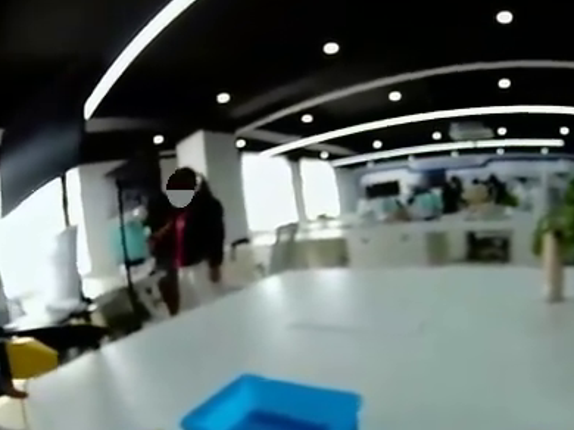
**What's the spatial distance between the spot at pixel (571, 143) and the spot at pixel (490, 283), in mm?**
5136

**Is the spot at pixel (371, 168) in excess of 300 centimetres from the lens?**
Yes

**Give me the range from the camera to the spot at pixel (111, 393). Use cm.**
44.8

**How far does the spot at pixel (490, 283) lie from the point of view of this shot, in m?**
0.732

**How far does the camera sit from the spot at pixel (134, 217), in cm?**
200.0

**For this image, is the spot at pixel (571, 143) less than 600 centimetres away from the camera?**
Yes

